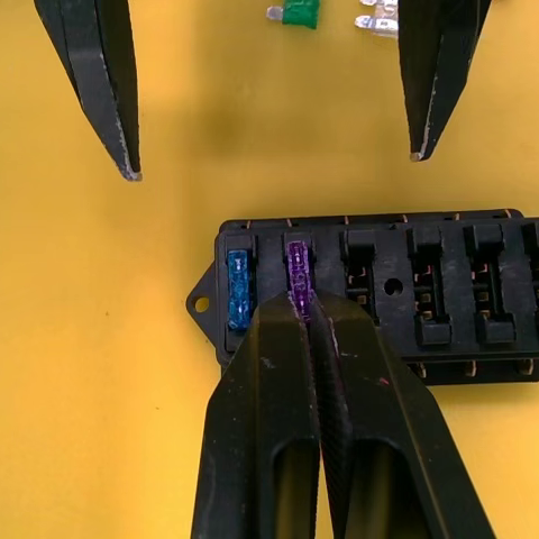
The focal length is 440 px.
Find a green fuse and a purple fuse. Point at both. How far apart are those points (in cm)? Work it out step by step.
Green fuse: pixel (299, 15), depth ≈ 15.0 cm
Purple fuse: pixel (297, 270), depth ≈ 11.0 cm
Offset in the image plane ≈ 8.8 cm
Depth offset = 15.0 - 11.0 = 4.0 cm
Total distance = sqrt(offset in the image plane^2 + depth offset^2) = sqrt(8.8^2 + 4.0^2) = 9.7 cm
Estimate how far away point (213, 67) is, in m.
0.15
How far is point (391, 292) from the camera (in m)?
0.12
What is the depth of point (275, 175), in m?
0.14
